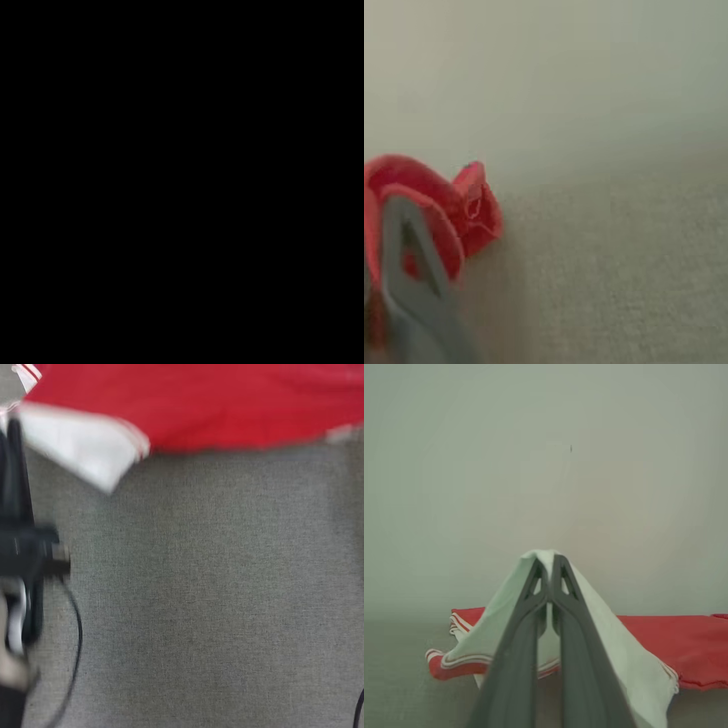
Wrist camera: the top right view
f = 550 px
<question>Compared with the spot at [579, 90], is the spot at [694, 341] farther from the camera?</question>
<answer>No</answer>
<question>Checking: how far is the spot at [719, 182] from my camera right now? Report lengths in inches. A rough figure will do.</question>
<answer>11 in</answer>
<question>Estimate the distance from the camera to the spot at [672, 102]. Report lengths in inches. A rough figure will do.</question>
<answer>16 in</answer>
